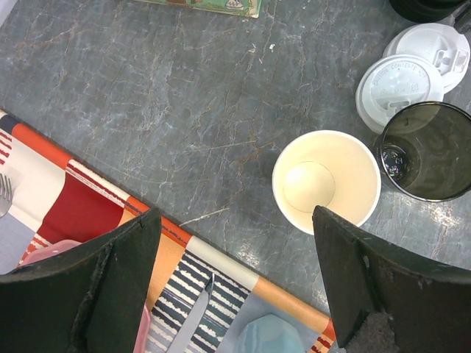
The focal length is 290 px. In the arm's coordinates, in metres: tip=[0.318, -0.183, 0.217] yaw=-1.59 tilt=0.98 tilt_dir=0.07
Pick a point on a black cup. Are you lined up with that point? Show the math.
Black cup: at (422, 147)
Going straight down, the gripper lands at: (261, 208)
Error right in the image ≈ 0.180 m
Error up in the image ≈ 0.067 m
Image right, in the arm's axes = (cos(yaw), sin(yaw)) = (cos(-1.59), sin(-1.59)) = (-0.019, -1.000)
Image up, in the arm's axes = (-sin(yaw), cos(yaw)) = (1.000, -0.019)
Move = error right · image right + error up · image up = 0.180 · (-0.019, -1.000) + 0.067 · (1.000, -0.019) = (0.064, -0.181) m
Goal = tip + move = (0.318, -0.183) + (0.064, -0.181) = (0.382, -0.364) m
Distance to move = √(0.064² + (-0.181)²) = 0.192 m
Lined up (within 0.02 m)? 0.192 ≥ 0.02, so no
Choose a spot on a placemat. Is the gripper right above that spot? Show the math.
Placemat: at (62, 200)
Going straight down, the gripper lands at: (261, 208)
Error right in the image ≈ -0.258 m
Error up in the image ≈ 0.012 m
Image right, in the arm's axes = (cos(yaw), sin(yaw)) = (cos(-1.59), sin(-1.59)) = (-0.019, -1.000)
Image up, in the arm's axes = (-sin(yaw), cos(yaw)) = (1.000, -0.019)
Move = error right · image right + error up · image up = -0.258 · (-0.019, -1.000) + 0.012 · (1.000, -0.019) = (0.017, 0.258) m
Goal = tip + move = (0.318, -0.183) + (0.017, 0.258) = (0.335, 0.075) m
Distance to move = √(0.017² + 0.258²) = 0.259 m
Lined up (within 0.02 m)? 0.259 ≥ 0.02, so no
